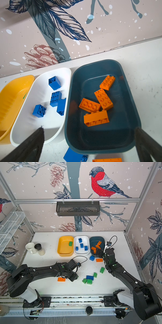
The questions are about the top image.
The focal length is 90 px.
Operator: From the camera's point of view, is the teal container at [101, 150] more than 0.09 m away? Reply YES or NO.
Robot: YES
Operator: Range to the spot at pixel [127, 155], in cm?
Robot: approx. 19.3 cm
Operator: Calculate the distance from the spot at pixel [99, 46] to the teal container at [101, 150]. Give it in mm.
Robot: approx. 429 mm
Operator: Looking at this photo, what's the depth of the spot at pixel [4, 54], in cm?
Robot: approx. 58.2 cm
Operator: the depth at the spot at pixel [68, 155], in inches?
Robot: approx. 8.3 in
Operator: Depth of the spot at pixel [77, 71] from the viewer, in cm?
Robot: approx. 33.0 cm
